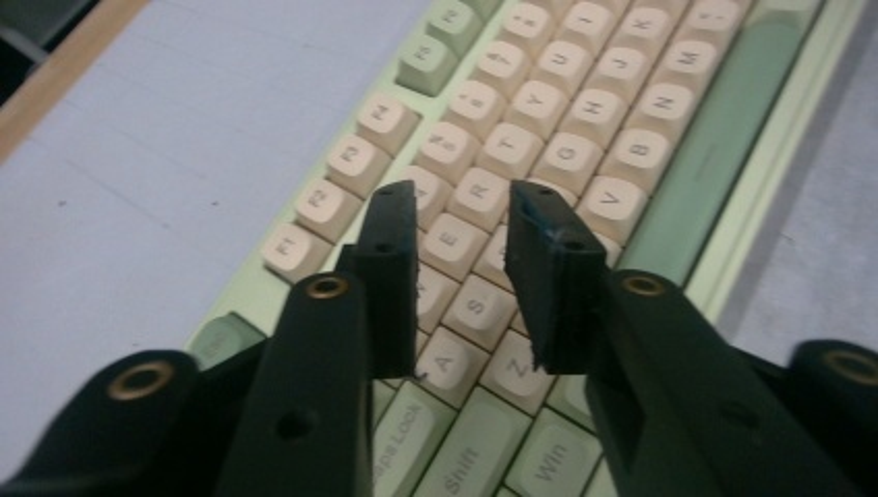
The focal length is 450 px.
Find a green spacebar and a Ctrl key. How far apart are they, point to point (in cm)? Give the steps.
Green spacebar: pixel (665, 243), depth ~ 12.6 cm
Ctrl key: pixel (415, 421), depth ~ 12.3 cm
Gap across the image ~ 8.6 cm
Depth gap = 12.6 - 12.3 = 0.3 cm
Distance = sqrt(gap across the image**2 + depth gap**2) = sqrt(8.6**2 + 0.3**2) = 8.6 cm
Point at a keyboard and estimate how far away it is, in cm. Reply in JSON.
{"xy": [634, 102], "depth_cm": 14.9}
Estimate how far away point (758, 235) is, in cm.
14.6
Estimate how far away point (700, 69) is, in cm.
14.1
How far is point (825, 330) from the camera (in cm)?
13.1
